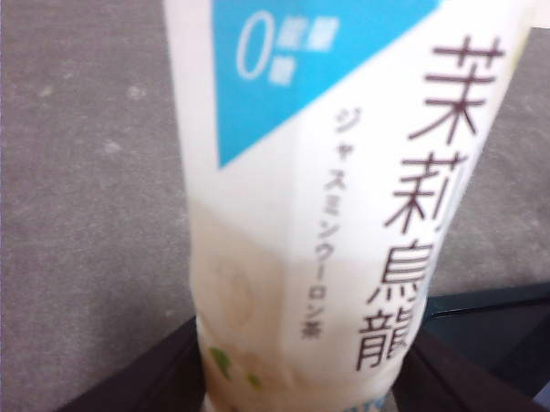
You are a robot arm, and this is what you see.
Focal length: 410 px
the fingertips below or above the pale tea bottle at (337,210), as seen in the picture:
below
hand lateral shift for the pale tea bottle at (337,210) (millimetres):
right by 5
